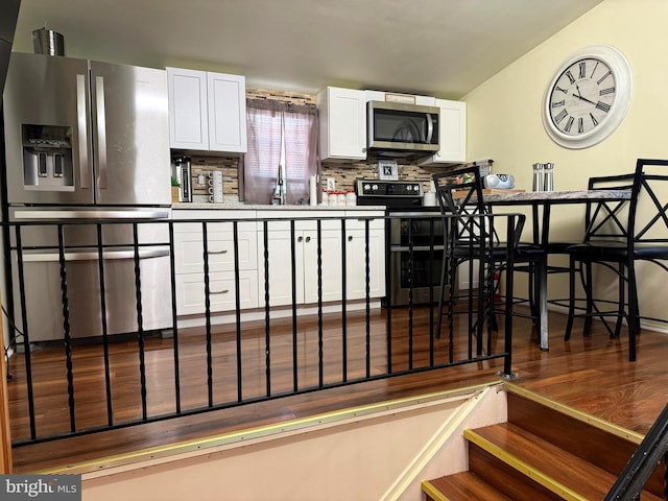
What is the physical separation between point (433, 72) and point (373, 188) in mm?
1206

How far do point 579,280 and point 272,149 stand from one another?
9.32 ft

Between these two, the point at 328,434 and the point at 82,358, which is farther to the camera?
the point at 82,358

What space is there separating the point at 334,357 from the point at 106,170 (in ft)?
6.21

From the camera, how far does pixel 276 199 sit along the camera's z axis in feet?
12.5

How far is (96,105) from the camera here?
2717mm

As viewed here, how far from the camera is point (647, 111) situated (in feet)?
9.48

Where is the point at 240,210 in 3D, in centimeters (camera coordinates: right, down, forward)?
(-71, -31, 324)

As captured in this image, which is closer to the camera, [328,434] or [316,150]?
[328,434]

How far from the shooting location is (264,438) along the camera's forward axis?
1.56 m

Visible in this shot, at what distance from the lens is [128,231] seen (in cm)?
285

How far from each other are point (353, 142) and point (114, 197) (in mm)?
2092

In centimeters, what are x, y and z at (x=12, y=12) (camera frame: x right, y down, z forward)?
(-82, -61, 109)

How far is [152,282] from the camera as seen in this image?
115 inches

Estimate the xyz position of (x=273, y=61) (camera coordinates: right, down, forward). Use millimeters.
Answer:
(-497, -1569, 3535)

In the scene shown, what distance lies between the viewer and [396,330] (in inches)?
118

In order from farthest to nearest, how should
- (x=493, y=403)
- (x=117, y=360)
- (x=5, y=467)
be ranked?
1. (x=117, y=360)
2. (x=493, y=403)
3. (x=5, y=467)

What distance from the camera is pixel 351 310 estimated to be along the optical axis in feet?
12.1

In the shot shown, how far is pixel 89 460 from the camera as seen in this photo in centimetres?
137

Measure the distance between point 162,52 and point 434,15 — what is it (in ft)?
6.80

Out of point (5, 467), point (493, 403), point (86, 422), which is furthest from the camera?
point (493, 403)

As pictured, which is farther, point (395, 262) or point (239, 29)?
point (395, 262)

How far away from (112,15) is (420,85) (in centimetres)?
268
